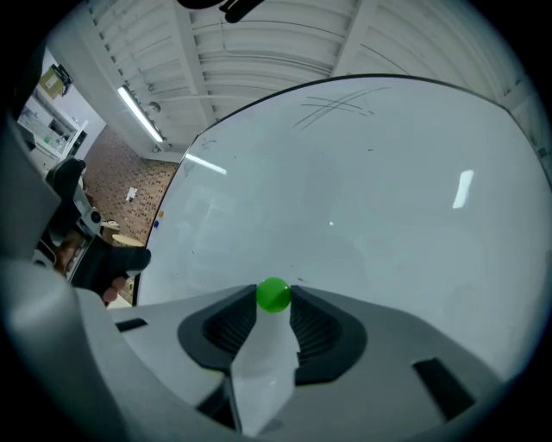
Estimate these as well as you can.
Operator: Does the camera see the small round green magnet near 274,293 at a greater distance than the point at 330,180?
Robot: No.
Operator: Depth reading at the point at 337,263 in centimeters? Number only.
Robot: 11.2
Operator: What's the z-distance of the point at 284,208 from the camera in centimeters? Number only.
Robot: 15.8
Operator: Estimate the real-world distance between the small round green magnet near 274,293 and the point at 315,210. I need it in centimeters. Number only.
Robot: 9.4
Operator: is the point at 315,210 closer than 30 cm to the camera
Robot: Yes.
